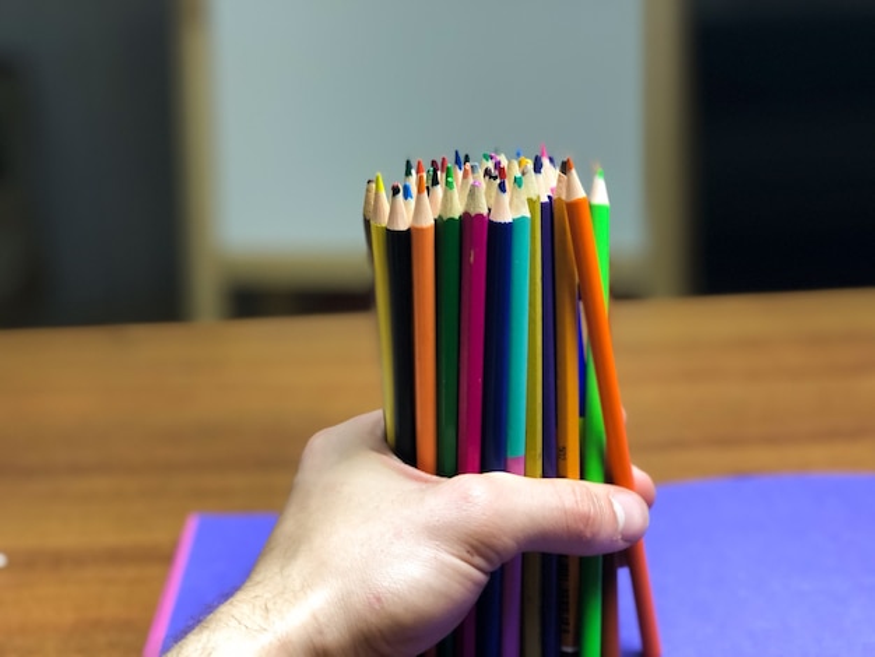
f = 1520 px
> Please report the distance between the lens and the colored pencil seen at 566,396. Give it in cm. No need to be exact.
44 centimeters.
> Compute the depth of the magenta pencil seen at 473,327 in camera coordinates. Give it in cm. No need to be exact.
43 centimeters.
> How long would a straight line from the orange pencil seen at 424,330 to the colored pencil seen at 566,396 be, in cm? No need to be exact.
5 centimeters.
